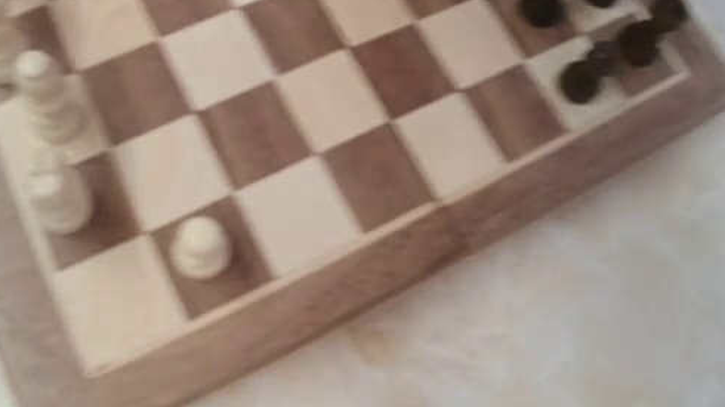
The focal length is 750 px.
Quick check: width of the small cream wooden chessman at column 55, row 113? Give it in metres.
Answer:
roughly 0.015 metres
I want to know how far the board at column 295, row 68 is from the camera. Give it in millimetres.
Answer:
roughly 257 millimetres
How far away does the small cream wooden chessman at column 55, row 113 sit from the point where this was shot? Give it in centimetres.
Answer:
roughly 22.1 centimetres
